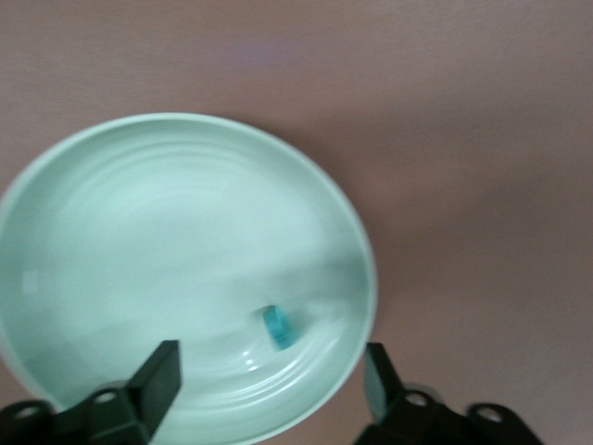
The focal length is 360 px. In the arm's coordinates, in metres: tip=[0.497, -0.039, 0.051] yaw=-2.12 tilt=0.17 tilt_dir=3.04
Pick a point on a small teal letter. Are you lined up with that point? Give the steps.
Small teal letter: pixel (277, 327)
Where the gripper would land: (273, 299)
Gap right in the image ≈ 0.002 m
Gap up in the image ≈ -0.014 m
Image right, in the arm's axes = (cos(yaw), sin(yaw)) = (cos(-2.12), sin(-2.12)) = (-0.522, -0.853)
Image up, in the arm's axes = (-sin(yaw), cos(yaw)) = (0.853, -0.522)
Move = gap right × image right + gap up × image up = 0.002 × (-0.522, -0.853) + (-0.014) × (0.853, -0.522) = (-0.013, 0.006) m
Goal = tip + move = (0.497, -0.039) + (-0.013, 0.006) = (0.484, -0.033) m
Distance to move = √((-0.013)² + 0.006²) = 0.014 m
Lined up (within 0.02 m)? 0.014 < 0.02, so yes
